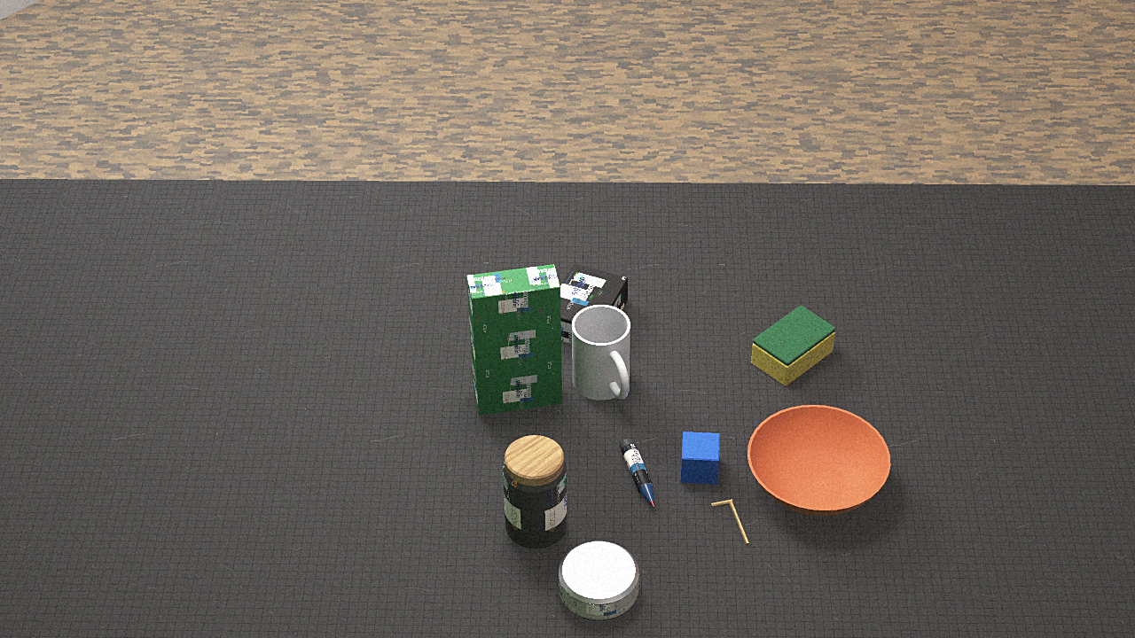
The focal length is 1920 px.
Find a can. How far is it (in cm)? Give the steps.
Position in the image: (598, 580)
Opposite edges: (559, 580), (638, 580)
Span in the image = 638 - 559 = 79 px
Actual span ≈ 8.4 cm
Distance from the camera = focal length · actual span / span in the image = 1920 · 8.4 / 79 = 204.2 cm
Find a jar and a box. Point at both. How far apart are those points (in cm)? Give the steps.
Jar: at (535, 492), depth ≈ 201.9 cm
Box: at (515, 338), depth ≈ 216.1 cm
Offset across the image ≈ 16.1 cm
Depth offset = 216.1 - 201.9 = 14.2 cm
Straight-line distance = √(offset across the image² + depth offset²) = √(16.1² + 14.2²) = 21.5 cm
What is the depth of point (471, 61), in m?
4.209
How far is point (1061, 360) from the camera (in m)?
2.293
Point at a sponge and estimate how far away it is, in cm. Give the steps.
Position in the image: (793, 345)
Opposite edges: (761, 368), (825, 320)
Span in the image = √((825 - 761)² + (368 - 320)²) = 80 px
Actual span ≈ 9.8 cm
Distance from the camera = focal length · actual span / span in the image = 1920 · 9.8 / 80 = 235.2 cm
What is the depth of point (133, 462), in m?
2.187
